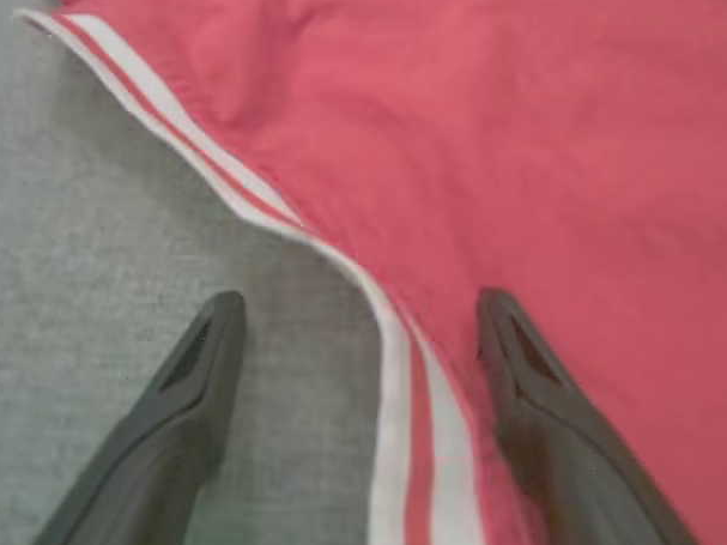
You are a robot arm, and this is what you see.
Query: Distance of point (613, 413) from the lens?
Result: 9.5 centimetres.
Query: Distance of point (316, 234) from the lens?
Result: 10.7 centimetres.
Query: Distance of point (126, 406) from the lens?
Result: 9.5 centimetres.
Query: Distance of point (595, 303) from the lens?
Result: 10.7 centimetres.
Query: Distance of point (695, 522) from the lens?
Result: 8.7 centimetres.
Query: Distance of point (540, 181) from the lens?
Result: 12.1 centimetres.
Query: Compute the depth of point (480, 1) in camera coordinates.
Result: 15.7 centimetres.
